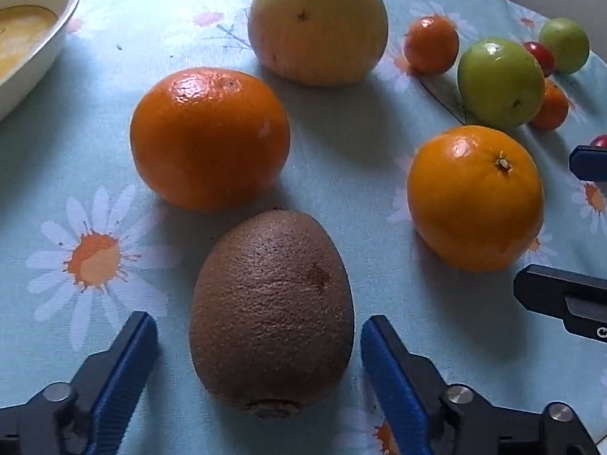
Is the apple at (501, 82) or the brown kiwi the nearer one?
The brown kiwi
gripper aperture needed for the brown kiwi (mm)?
About 45 mm
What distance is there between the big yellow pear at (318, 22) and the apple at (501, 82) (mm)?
About 103 mm
